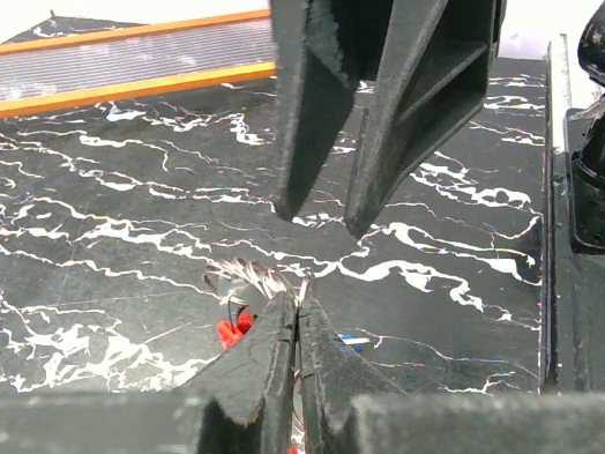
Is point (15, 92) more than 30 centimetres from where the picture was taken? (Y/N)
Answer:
Y.
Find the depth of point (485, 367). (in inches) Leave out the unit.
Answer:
11.0
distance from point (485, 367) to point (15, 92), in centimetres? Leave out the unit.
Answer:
54.5
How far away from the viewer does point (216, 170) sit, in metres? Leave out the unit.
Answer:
0.440
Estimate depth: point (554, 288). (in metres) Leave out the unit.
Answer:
0.325
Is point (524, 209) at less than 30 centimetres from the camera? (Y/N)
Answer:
N.
